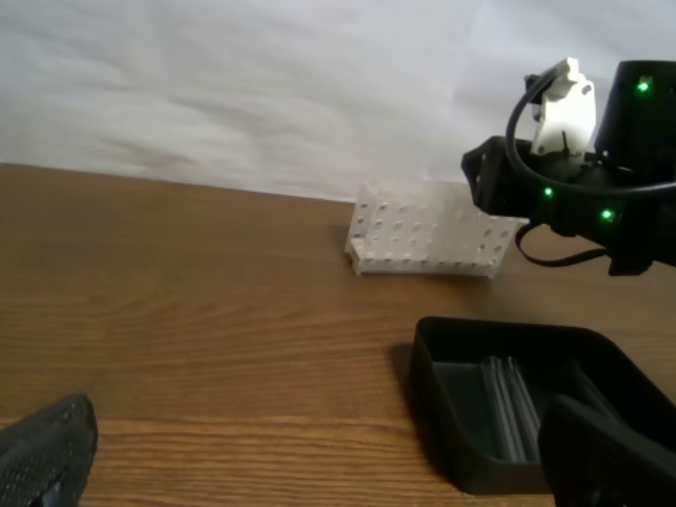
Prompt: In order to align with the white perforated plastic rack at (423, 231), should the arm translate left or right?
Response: Right

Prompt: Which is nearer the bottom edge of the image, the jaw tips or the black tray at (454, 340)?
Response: The jaw tips

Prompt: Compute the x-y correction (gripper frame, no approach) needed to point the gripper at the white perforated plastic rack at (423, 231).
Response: Right by 9.3 centimetres / down by 12.5 centimetres

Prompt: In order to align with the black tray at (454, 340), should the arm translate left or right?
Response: Right

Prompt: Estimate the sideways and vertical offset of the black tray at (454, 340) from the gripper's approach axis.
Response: Right by 10.1 centimetres / down by 15.9 centimetres

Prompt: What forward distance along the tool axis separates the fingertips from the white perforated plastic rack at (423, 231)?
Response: 39.0 centimetres

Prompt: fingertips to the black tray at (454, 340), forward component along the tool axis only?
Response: 24.4 centimetres

